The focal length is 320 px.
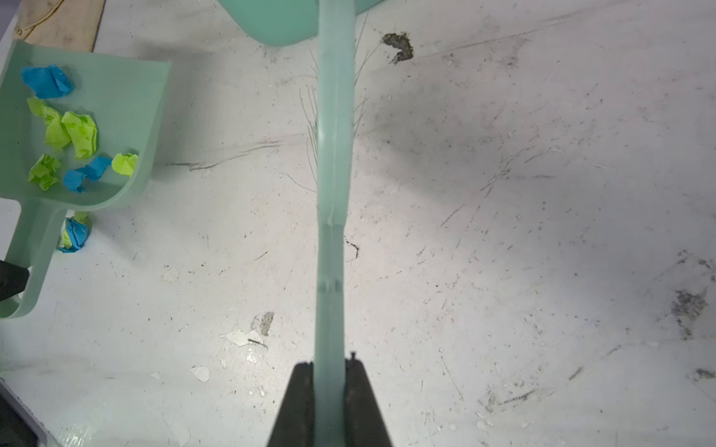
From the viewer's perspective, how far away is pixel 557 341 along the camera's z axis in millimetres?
231

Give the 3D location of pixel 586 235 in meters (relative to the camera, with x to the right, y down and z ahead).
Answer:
(0.151, 0.006, 0.235)

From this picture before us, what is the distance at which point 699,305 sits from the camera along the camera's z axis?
8.70 inches

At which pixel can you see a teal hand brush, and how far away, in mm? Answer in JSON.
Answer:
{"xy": [334, 164], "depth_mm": 86}

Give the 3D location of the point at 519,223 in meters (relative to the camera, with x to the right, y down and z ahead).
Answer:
(0.112, -0.002, 0.242)

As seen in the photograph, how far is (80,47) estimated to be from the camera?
33.7cm

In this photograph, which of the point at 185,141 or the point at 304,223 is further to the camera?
the point at 185,141

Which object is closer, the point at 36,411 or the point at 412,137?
the point at 412,137

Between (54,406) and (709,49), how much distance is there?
23.30 inches

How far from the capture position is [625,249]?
0.230m

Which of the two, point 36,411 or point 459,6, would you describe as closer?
point 459,6

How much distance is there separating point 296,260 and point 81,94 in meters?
0.240

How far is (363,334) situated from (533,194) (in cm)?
15.5

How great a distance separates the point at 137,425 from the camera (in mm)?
277

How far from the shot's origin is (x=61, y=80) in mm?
250

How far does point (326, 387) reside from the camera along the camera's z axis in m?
0.081

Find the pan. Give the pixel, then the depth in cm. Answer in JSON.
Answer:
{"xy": [35, 236], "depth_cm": 22.6}

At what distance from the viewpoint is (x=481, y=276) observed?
243mm

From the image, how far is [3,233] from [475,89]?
0.515 m
